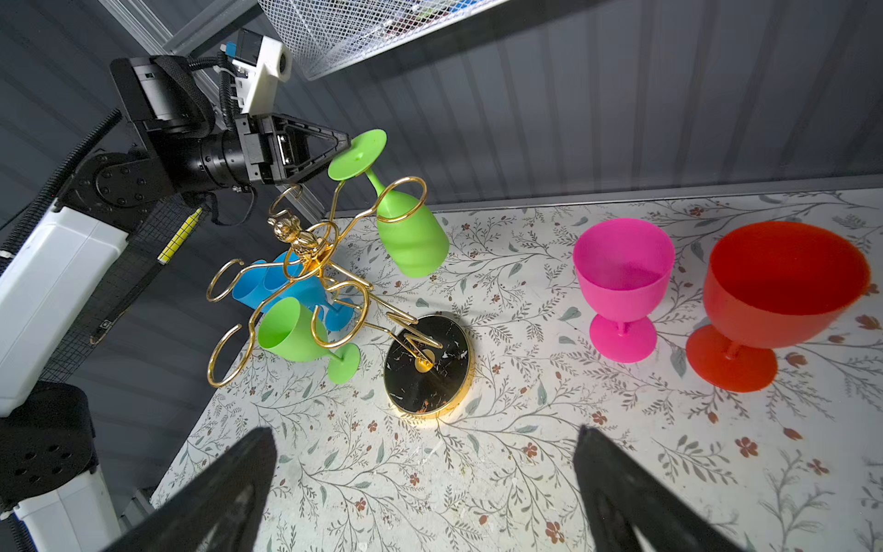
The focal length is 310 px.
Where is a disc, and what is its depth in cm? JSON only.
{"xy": [427, 393], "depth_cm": 46.5}
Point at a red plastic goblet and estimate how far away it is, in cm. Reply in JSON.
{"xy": [786, 277], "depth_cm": 26.8}
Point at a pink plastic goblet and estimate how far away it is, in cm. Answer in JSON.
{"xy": [623, 251], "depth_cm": 33.8}
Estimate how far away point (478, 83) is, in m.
0.49
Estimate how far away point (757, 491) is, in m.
0.29
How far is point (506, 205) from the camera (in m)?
0.63
